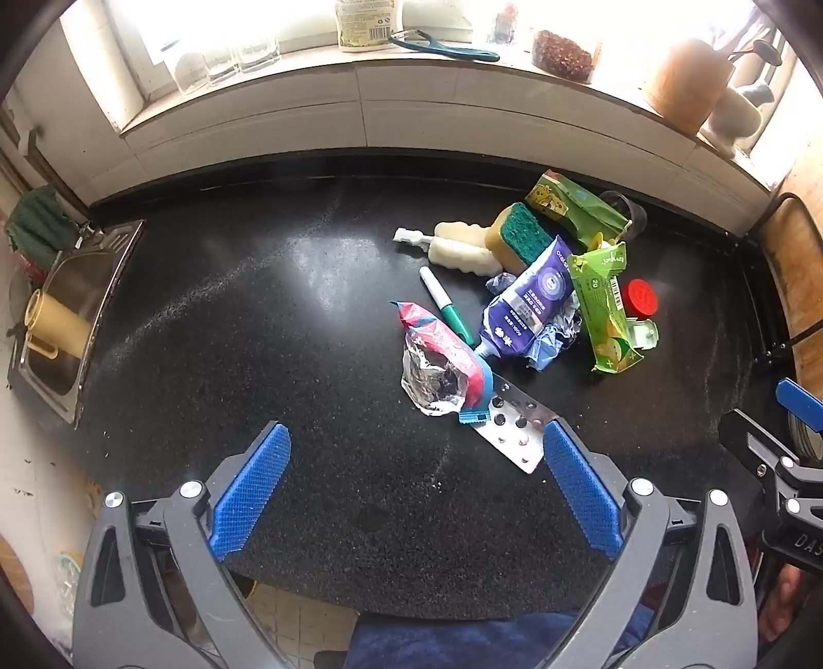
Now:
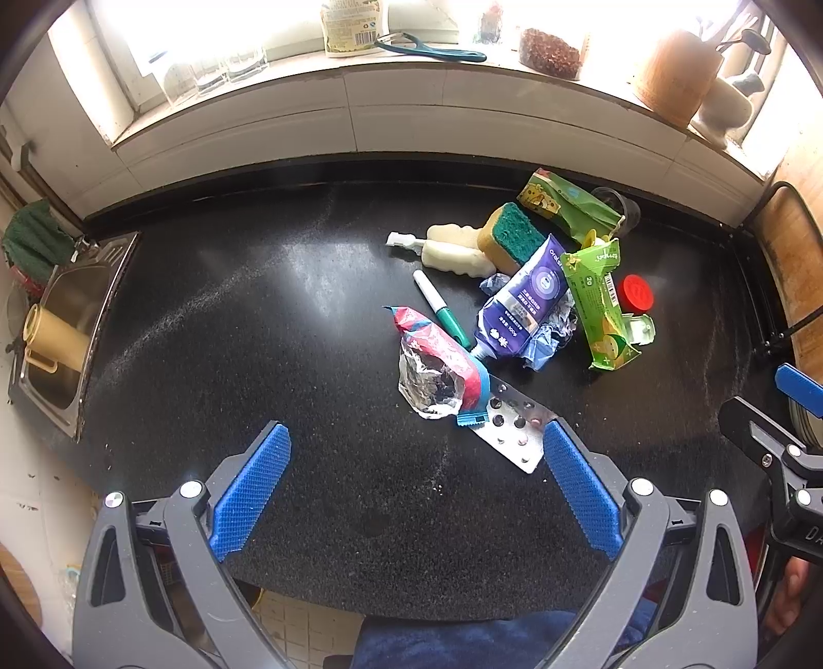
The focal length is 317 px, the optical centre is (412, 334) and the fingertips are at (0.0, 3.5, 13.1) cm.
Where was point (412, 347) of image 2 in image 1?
[416, 343]
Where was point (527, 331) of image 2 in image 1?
[532, 331]
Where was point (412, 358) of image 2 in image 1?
[416, 354]
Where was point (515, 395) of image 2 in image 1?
[518, 395]
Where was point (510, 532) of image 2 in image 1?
[508, 532]
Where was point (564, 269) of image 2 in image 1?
[570, 271]
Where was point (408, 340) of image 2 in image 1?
[412, 336]
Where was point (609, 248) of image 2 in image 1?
[615, 252]
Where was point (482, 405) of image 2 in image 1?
[484, 404]
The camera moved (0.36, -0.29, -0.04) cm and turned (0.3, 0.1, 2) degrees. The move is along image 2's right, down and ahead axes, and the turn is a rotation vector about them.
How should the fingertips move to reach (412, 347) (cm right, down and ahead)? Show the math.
Match in image 1: (416, 343)
Lens distortion: small
Corrected for the turn = (416, 343) rotated by (-0.3, -0.1, -2) degrees = (416, 345)
Shift in x = 416 − 412 = 4 px, too small to triangulate
Depth ≈ 26.8 cm
Right of the camera = (x − centre x) × depth / focal length = (412 − 412) × 26.8 / 317 = 0.0 cm
Down from the camera = (y − centre y) × depth / focal length = (347 − 334) × 26.8 / 317 = 1.1 cm
Offset = (right, down, depth) − fingertips = (0.0, 1.1, 26.8) − (0.0, 3.5, 13.1) = (0.0, -2.4, 13.7) cm
Between the fingers? no
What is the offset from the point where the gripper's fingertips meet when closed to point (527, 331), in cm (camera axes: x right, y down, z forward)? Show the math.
Match in image 1: (532, 331)
Lens distortion: small
Corrected for the turn = (532, 331) rotated by (-0.3, -0.1, -2) degrees = (531, 328)
Shift in x = 531 − 527 = 4 px, too small to triangulate
Depth ≈ 27.2 cm
Right of the camera ≈ 10.4 cm
Down from the camera ≈ -0.2 cm
Offset = (right, down, depth) − fingertips = (10.4, -0.2, 27.2) − (0.0, 3.5, 13.1) = (10.4, -3.7, 14.1) cm
Between the fingers? no
